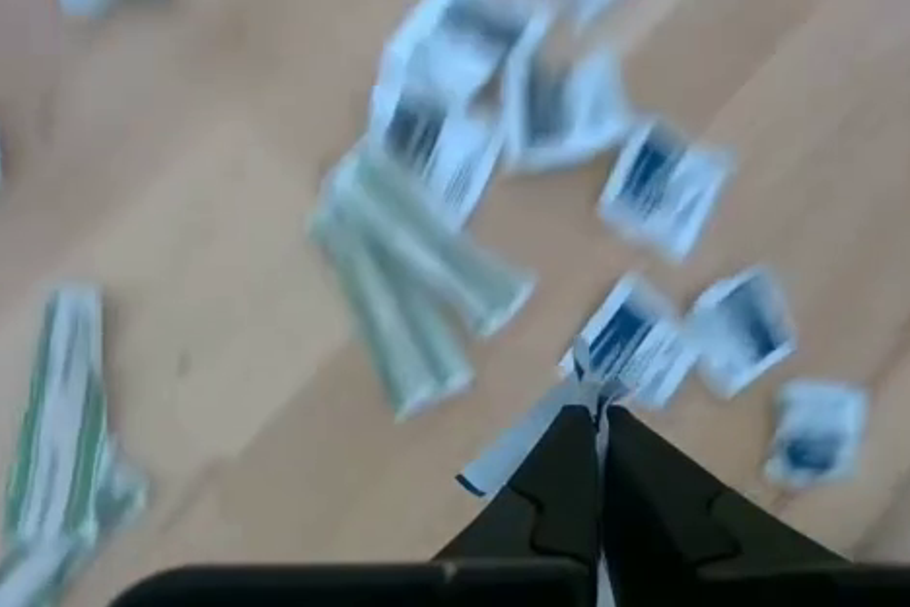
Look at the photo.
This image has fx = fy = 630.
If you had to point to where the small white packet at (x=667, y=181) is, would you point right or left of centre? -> Right
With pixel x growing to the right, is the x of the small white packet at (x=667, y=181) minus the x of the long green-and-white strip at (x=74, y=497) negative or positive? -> Positive
